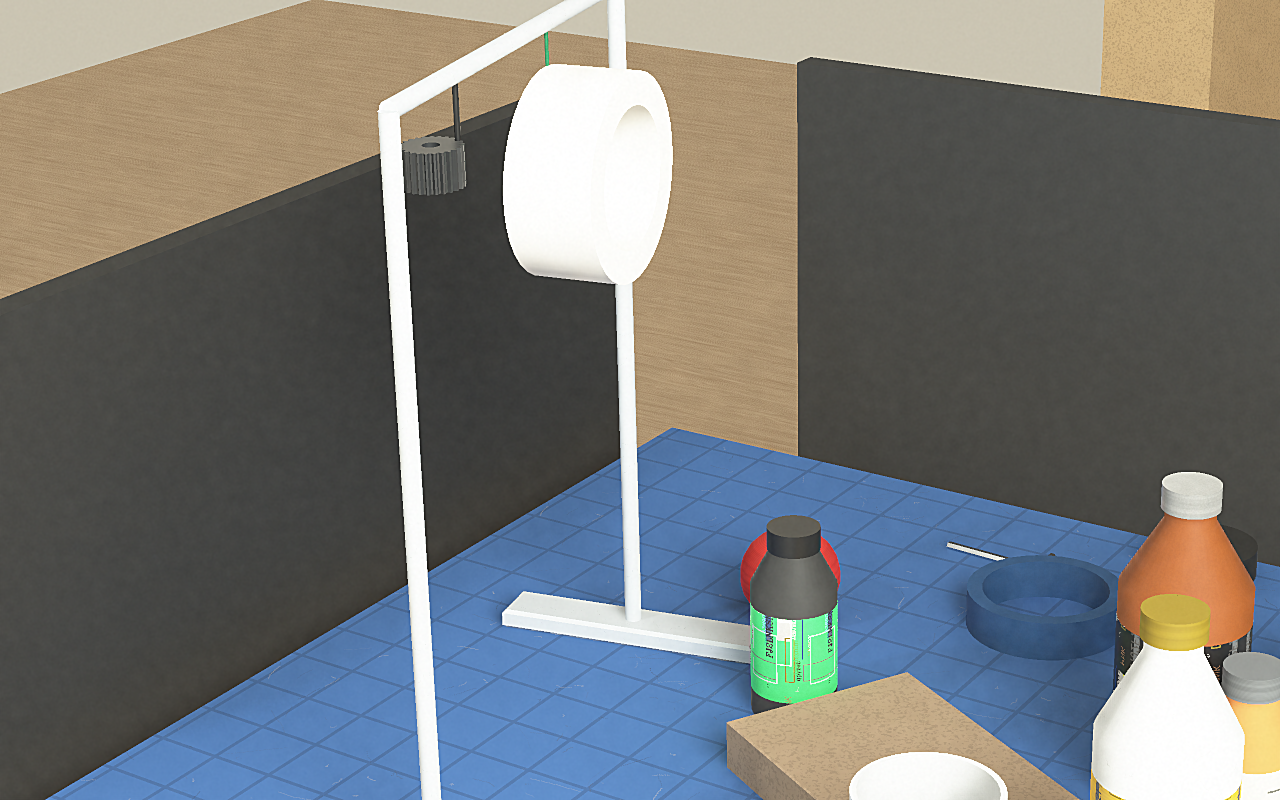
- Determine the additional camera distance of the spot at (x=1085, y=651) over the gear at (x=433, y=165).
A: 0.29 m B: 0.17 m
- A
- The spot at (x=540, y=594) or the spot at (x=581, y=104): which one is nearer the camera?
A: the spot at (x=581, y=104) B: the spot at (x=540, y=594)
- A
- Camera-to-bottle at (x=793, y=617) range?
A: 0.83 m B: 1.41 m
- B
